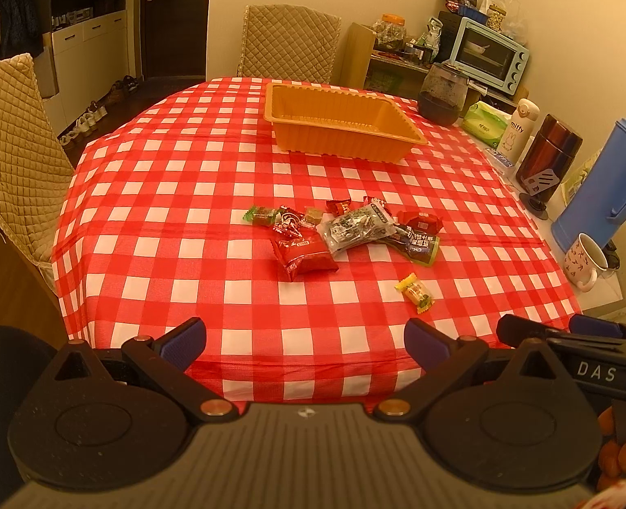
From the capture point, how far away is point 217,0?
1.063 metres

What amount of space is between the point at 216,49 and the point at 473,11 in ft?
4.297

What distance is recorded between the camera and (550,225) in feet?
1.729

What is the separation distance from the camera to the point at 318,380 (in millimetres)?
261

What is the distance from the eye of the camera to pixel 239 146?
0.478 meters

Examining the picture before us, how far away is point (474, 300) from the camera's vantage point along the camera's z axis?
34.8 cm

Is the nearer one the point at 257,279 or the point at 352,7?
the point at 257,279

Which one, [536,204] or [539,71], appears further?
[539,71]

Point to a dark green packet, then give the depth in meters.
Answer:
[420, 243], 0.369 meters

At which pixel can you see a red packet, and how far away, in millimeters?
[306, 254], 317 millimeters

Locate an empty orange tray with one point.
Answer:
(397, 125)

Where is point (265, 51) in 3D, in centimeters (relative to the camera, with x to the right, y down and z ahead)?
(-20.7, -90.3, 112.9)

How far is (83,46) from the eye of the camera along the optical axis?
1.451 m

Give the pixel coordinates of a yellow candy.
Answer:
[415,293]

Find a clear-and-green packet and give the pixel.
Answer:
(354, 228)

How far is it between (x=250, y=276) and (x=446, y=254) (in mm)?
263

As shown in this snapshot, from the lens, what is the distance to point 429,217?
1.280ft

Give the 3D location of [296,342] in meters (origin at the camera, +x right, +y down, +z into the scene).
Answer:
(-0.015, 0.082, 0.278)

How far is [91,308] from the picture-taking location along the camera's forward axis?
25.4 cm

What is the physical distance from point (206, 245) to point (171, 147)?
23.8 centimetres

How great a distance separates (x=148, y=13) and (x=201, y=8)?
62.3cm

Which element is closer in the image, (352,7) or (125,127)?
(125,127)
